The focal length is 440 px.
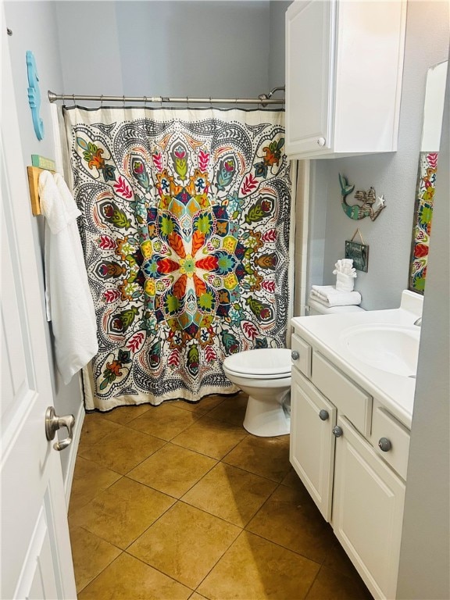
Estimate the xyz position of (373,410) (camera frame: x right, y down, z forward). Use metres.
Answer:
(0.43, 0.32, 1.27)

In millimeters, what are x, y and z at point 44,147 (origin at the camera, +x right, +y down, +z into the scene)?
(-823, -695, 1996)

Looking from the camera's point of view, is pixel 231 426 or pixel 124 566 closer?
pixel 124 566

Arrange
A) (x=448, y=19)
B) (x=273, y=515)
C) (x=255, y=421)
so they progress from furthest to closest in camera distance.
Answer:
(x=255, y=421) > (x=273, y=515) > (x=448, y=19)

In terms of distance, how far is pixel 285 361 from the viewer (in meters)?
2.46

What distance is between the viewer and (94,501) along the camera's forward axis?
77.9 inches

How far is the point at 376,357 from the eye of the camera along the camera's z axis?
1.61 meters

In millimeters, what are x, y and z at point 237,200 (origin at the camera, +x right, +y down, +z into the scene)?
(72, -592, 2605)

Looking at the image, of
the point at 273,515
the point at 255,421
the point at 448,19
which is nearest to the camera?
the point at 448,19

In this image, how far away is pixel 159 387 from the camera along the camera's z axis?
9.11ft

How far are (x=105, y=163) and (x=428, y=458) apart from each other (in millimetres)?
2193

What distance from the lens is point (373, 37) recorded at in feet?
5.61

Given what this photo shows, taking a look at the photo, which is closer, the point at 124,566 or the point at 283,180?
the point at 124,566

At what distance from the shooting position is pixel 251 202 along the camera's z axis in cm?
263

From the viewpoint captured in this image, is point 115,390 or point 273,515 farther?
point 115,390

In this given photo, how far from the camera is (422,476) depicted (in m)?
0.83

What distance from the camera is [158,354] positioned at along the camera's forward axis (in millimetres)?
2721

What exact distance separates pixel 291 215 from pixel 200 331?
912mm

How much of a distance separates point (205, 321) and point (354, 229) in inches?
41.6

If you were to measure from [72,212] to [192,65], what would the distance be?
168cm

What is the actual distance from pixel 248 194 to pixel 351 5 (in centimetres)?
113

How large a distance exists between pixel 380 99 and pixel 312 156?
1.21 feet

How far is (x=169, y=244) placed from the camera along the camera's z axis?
2.62 metres
